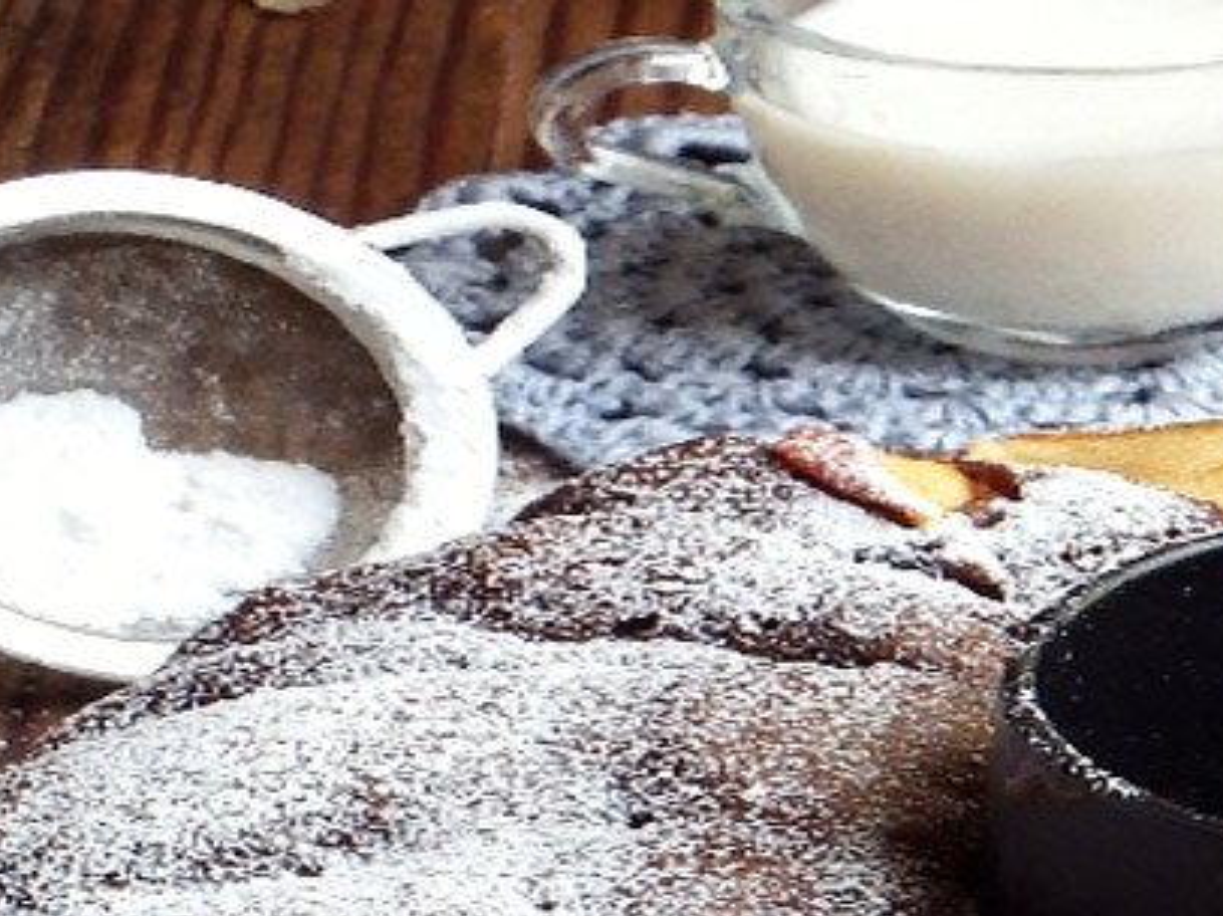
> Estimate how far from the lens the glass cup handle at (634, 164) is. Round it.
0.79 meters
